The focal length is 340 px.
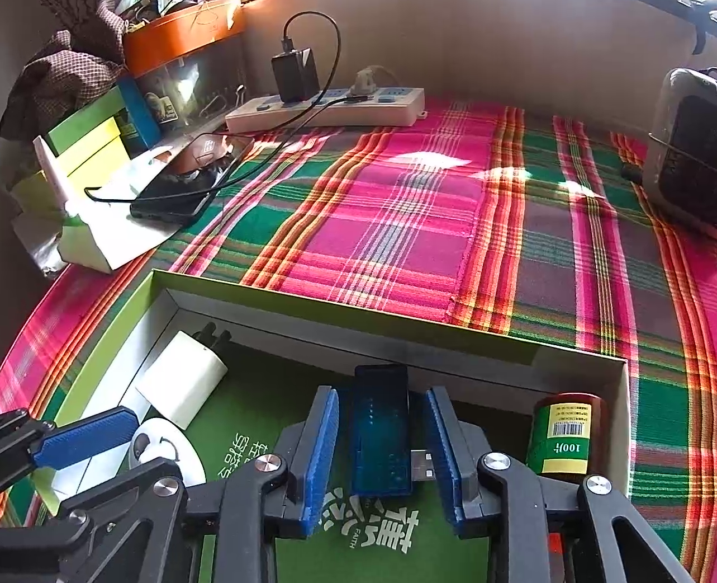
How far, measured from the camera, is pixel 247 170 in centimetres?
31.9

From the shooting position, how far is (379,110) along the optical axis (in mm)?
331

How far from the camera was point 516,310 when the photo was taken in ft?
0.544

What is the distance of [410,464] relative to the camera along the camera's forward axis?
4.32 inches

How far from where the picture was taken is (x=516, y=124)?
1.063ft

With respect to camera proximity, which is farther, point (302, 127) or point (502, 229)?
point (302, 127)

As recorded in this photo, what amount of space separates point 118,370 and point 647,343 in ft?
0.973

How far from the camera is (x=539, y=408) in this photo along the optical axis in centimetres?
10.8

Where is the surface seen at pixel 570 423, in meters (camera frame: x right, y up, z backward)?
(0.071, -0.044, -0.093)

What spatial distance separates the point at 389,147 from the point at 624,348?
0.836ft

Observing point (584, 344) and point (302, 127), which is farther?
point (302, 127)

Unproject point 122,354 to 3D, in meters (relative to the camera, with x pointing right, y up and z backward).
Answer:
(-0.136, -0.034, -0.161)

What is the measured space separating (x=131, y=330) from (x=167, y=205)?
14.3cm

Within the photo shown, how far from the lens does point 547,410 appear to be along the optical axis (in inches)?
4.06

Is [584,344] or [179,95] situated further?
[179,95]

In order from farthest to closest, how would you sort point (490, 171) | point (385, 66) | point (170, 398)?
point (385, 66), point (490, 171), point (170, 398)

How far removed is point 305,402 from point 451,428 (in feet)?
0.256

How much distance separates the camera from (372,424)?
0.121m

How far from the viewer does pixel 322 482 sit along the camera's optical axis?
3.13 inches

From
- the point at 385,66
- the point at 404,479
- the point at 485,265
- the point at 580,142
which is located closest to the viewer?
the point at 404,479

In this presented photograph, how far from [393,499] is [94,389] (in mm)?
163

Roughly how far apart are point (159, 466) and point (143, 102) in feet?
1.993

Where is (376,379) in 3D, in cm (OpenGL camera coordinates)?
(0.7, -3.5, -13.4)
